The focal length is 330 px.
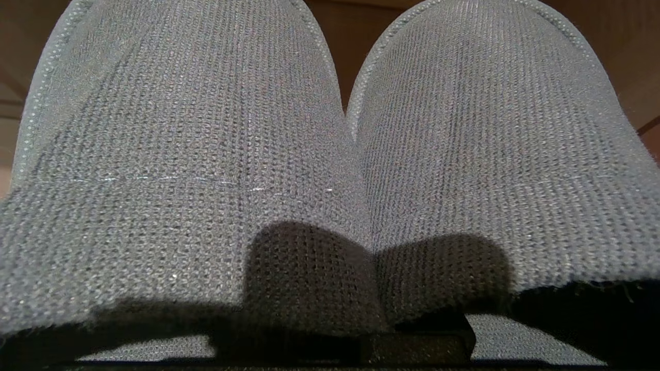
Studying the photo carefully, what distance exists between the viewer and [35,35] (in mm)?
660

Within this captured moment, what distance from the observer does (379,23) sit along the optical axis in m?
0.889

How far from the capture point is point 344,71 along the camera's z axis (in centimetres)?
82.1
